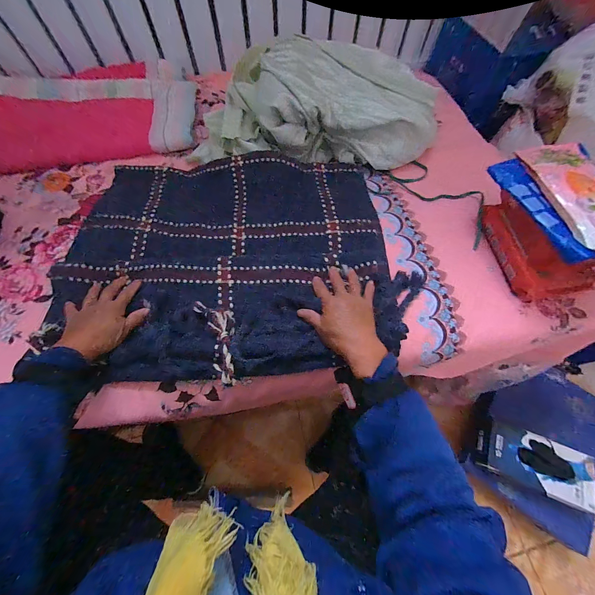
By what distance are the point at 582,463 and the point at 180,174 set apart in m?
1.15

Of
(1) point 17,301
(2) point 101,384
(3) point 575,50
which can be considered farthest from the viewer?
(3) point 575,50

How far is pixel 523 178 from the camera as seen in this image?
43.5 cm

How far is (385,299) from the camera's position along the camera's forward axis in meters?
0.43

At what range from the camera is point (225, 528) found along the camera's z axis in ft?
0.70

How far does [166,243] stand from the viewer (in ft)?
1.62

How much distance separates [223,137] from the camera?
1.862ft

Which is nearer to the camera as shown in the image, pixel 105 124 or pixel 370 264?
pixel 370 264

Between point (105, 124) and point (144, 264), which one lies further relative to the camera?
point (105, 124)

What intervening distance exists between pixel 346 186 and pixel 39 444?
0.65 meters

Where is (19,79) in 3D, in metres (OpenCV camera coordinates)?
(-0.783, -0.614, 0.729)

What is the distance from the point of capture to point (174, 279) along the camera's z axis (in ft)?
1.48

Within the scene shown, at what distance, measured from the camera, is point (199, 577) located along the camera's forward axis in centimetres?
17.1

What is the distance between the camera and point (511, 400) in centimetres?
77.5

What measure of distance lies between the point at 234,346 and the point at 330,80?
57.3cm

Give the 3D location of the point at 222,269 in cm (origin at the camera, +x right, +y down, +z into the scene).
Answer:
(-12.9, -4.8, 44.6)

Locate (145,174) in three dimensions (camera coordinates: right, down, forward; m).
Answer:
(-0.344, -0.279, 0.587)

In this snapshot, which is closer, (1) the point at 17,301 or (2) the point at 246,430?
(1) the point at 17,301

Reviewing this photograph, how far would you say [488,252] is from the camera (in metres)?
0.50

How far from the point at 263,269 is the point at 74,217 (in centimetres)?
42.3

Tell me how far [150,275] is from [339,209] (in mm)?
381

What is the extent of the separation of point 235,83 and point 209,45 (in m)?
0.36

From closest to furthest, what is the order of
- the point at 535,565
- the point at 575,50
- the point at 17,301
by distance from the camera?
the point at 17,301
the point at 575,50
the point at 535,565
